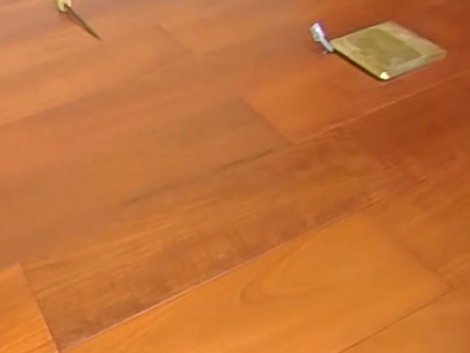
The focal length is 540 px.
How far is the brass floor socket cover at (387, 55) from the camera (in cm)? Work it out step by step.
Edge pixels: (330, 42), (445, 54)
Physical size: about 16.4 cm
Apparent size = sqrt((445 - 330)^2 + (54 - 42)^2) = 116 px
Depth = focal length * physical size / apparent size = 540 * 16.4 / 116 = 76.3 cm
